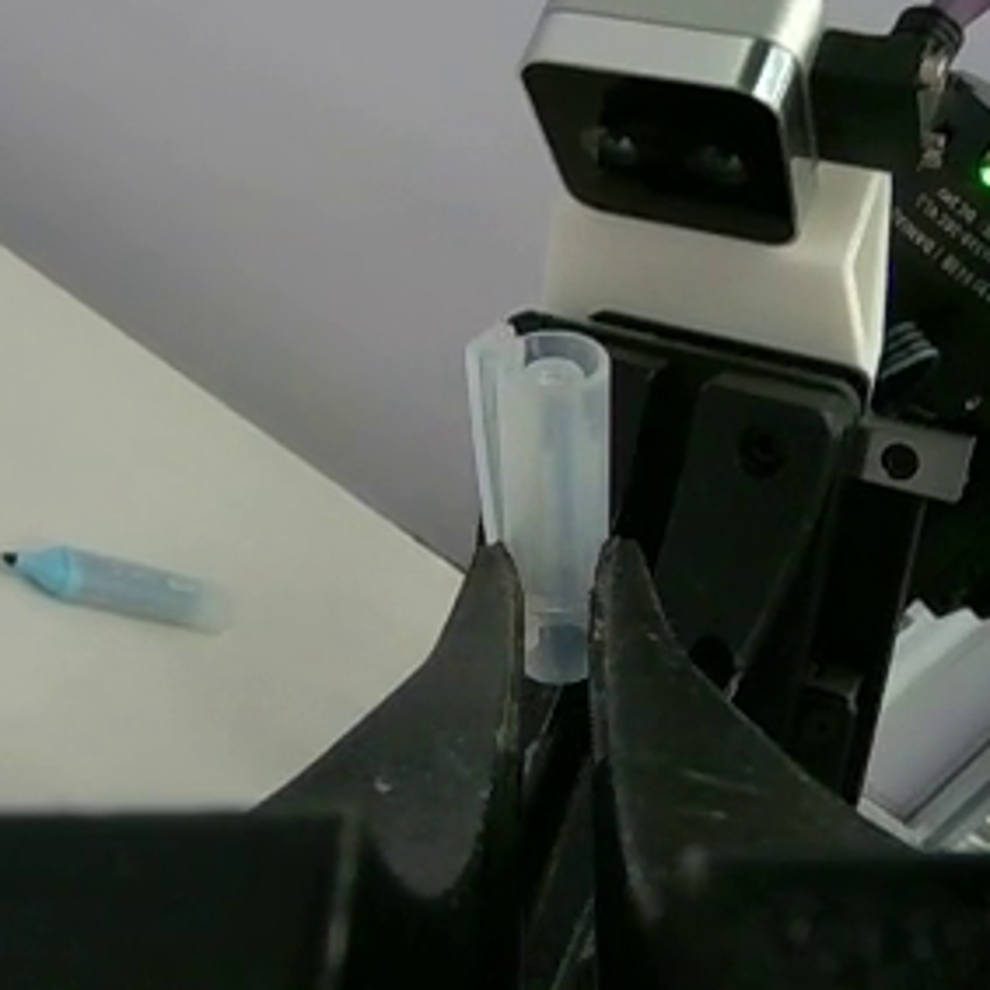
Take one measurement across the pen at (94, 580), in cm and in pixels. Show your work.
Real size ≈ 10.2 cm
Edge pixels: (1, 558), (229, 613)
Apparent size = √((229 − 1)² + (613 − 558)²) = 235 px
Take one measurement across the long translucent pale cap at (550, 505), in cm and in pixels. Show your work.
Real size ≈ 1.2 cm
Edge pixels: (484, 505), (606, 505)
Apparent size = 606 − 484 = 122 px
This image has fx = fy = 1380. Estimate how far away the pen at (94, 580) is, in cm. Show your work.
Distance from the camera = focal length × real size ÷ apparent size = 1380 × 10.2 ÷ 235 = 59.9 cm
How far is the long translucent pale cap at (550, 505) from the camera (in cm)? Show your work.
Distance from the camera = focal length × real size ÷ apparent size = 1380 × 1.2 ÷ 122 = 13.6 cm
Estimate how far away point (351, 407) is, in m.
0.827
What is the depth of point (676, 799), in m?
0.081
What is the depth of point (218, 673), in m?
0.590
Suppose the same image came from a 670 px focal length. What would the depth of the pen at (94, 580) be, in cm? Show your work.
Distance from the camera = focal length × real size ÷ apparent size = 670 × 10.2 ÷ 235 = 29.1 cm
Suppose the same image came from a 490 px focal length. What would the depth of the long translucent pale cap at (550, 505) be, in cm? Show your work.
Distance from the camera = focal length × real size ÷ apparent size = 490 × 1.2 ÷ 122 = 4.8 cm
